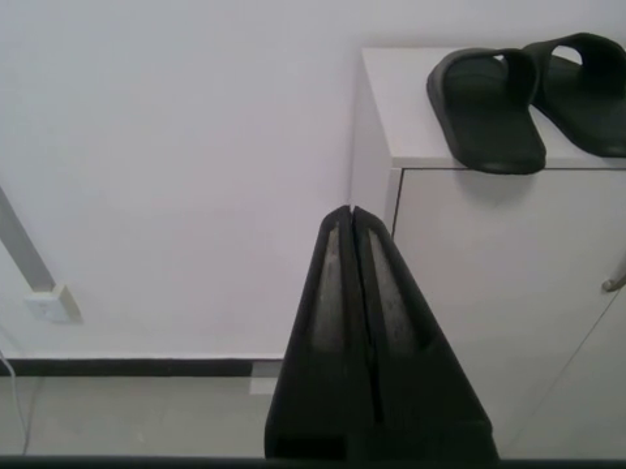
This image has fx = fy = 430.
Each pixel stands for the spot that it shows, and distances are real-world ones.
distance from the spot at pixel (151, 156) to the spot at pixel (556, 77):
43.3 cm
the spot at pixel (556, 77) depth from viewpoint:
34.2 cm
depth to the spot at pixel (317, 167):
53.0 cm
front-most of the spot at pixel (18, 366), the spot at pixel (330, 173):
the spot at pixel (330, 173)
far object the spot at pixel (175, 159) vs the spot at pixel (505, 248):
the spot at pixel (175, 159)
